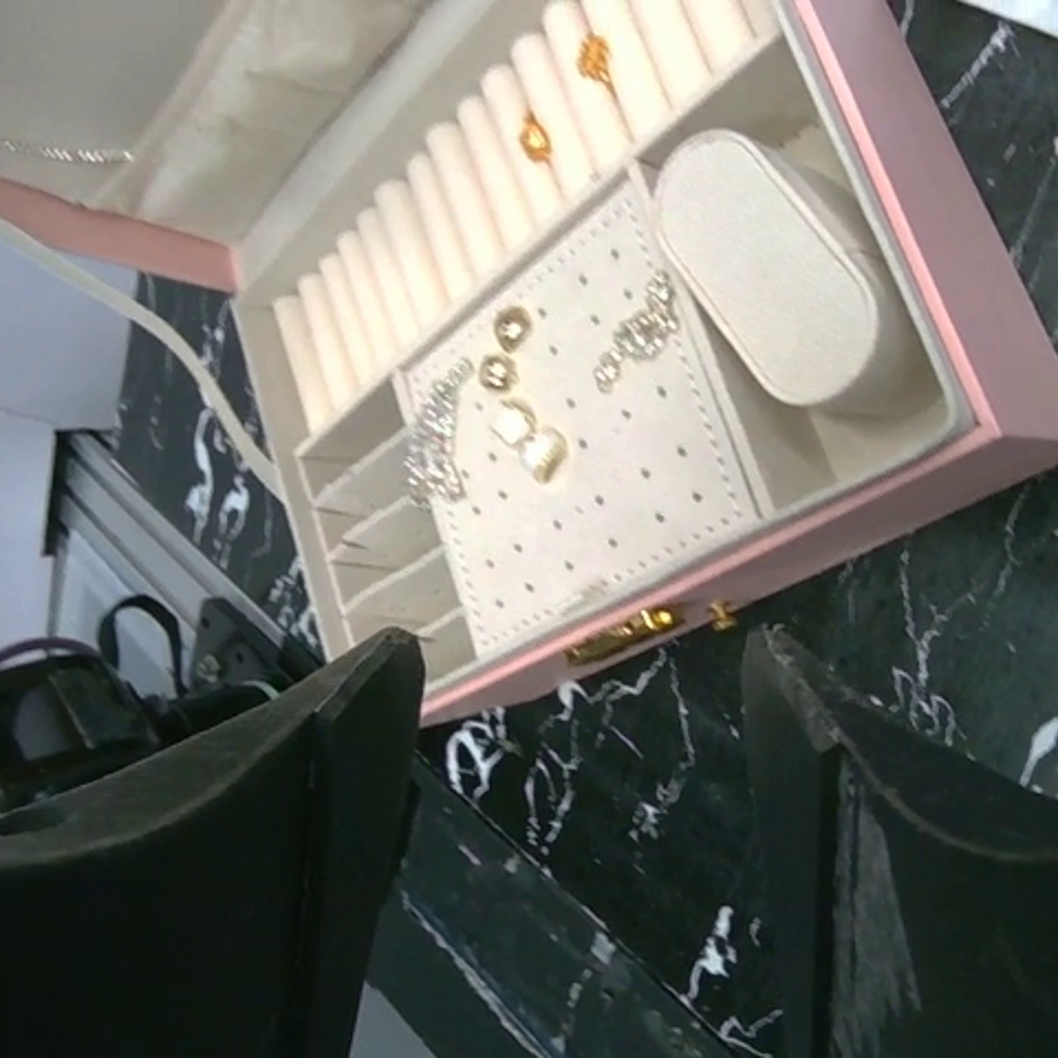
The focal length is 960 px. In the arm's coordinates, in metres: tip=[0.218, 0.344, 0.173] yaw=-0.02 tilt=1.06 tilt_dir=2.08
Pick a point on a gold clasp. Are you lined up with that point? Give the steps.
Gold clasp: at (653, 622)
Where the gripper would land if lowered vertically: (964, 591)
Gap right in the picture ≈ -0.051 m
Gap up in the picture ≈ -0.006 m
Picture right, in the arm's axes = (cos(yaw), sin(yaw)) = (cos(-0.02), sin(-0.02)) = (1.000, -0.020)
Picture up, in the arm's axes = (-sin(yaw), cos(yaw)) = (0.020, 1.000)
Move = gap right × picture right + gap up × picture up = -0.051 × (1.000, -0.020) + (-0.006) × (0.020, 1.000) = (-0.051, -0.005) m
Target = tip + move = (0.218, 0.344) + (-0.051, -0.005) = (0.167, 0.339) m
Distance to move = √((-0.051)² + (-0.005)²) = 0.051 m
Lined up (within 0.02 m)? 0.051 ≥ 0.02, so no
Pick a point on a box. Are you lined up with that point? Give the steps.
Box: at (724, 490)
Where the gripper would land if lowered vertically: (964, 591)
Gap right in the picture ≈ -0.026 m
Gap up in the picture ≈ 0.026 m
Picture right, in the arm's axes = (cos(yaw), sin(yaw)) = (cos(-0.02), sin(-0.02)) = (1.000, -0.020)
Picture up, in the arm's axes = (-sin(yaw), cos(yaw)) = (0.020, 1.000)
Move = gap right × picture right + gap up × picture up = -0.026 × (1.000, -0.020) + 0.026 × (0.020, 1.000) = (-0.025, 0.027) m
Target = tip + move = (0.218, 0.344) + (-0.025, 0.027) = (0.193, 0.371) m
Distance to move = √((-0.025)² + 0.027²) = 0.037 m
Lined up (within 0.02 m)? 0.037 ≥ 0.02, so no
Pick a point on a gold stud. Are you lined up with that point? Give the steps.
Gold stud: at (536, 144)
Where the gripper would land if lowered vertically: (964, 591)
Gap right in the picture ≈ -0.093 m
Gap up in the picture ≈ 0.126 m
Picture right, in the arm's axes = (cos(yaw), sin(yaw)) = (cos(-0.02), sin(-0.02)) = (1.000, -0.020)
Picture up, in the arm's axes = (-sin(yaw), cos(yaw)) = (0.020, 1.000)
Move = gap right × picture right + gap up × picture up = -0.093 × (1.000, -0.020) + 0.126 × (0.020, 1.000) = (-0.090, 0.128) m
Target = tip + move = (0.218, 0.344) + (-0.090, 0.128) = (0.128, 0.472) m
Distance to move = √((-0.090)² + 0.128²) = 0.156 m
Lined up (within 0.02 m)? 0.156 ≥ 0.02, so no
